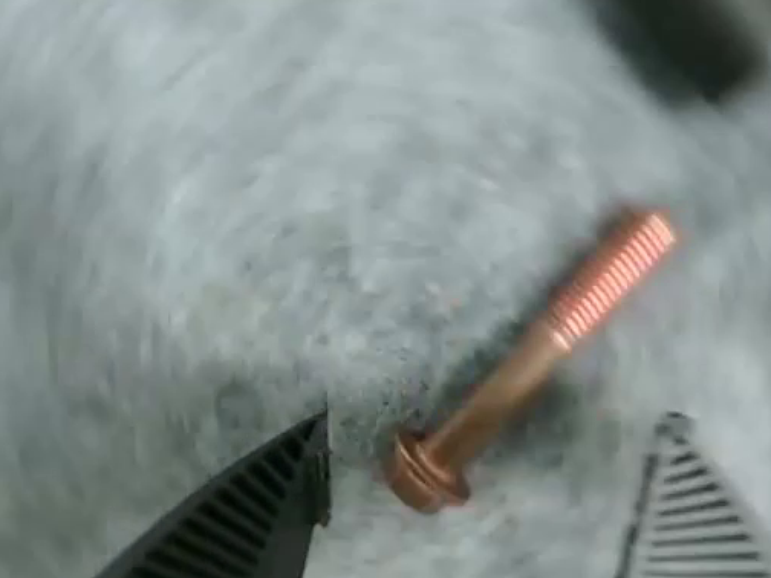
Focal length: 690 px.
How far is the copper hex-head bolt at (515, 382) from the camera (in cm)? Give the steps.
Real span ≈ 8.0 cm
Edge pixels: (400, 498), (672, 227)
Span in pixels = sqrt((672 - 400)^2 + (498 - 227)^2) = 384 px
Depth = focal length * real span / span in pixels = 690 * 8.0 / 384 = 14.4 cm
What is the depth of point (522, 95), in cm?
13.6
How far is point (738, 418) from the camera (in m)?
0.14
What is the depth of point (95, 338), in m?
0.17
